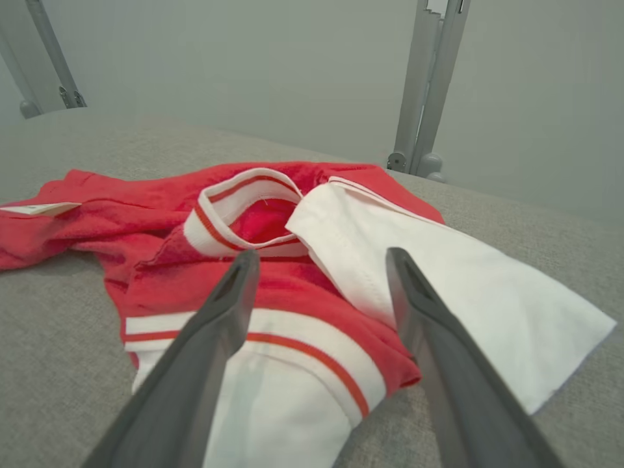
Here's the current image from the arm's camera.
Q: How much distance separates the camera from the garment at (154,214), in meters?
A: 0.201 meters
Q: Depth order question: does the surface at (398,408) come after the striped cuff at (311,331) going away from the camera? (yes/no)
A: Yes
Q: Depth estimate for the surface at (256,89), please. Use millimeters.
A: 677 millimeters
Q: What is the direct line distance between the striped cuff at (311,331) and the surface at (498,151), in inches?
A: 22.3 inches
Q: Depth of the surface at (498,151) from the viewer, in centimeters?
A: 55.3 centimeters
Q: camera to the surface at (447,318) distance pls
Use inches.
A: 3.0 inches
